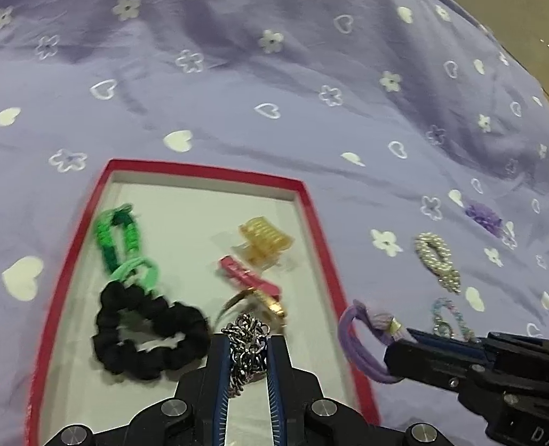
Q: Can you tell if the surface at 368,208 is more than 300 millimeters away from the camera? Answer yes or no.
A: yes
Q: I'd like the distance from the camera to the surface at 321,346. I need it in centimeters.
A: 24.4
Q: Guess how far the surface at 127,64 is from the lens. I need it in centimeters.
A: 41.1
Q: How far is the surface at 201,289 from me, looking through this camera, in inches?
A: 10.0
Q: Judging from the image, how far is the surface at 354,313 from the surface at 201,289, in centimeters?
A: 13.7
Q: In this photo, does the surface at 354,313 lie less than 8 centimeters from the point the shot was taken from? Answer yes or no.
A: no
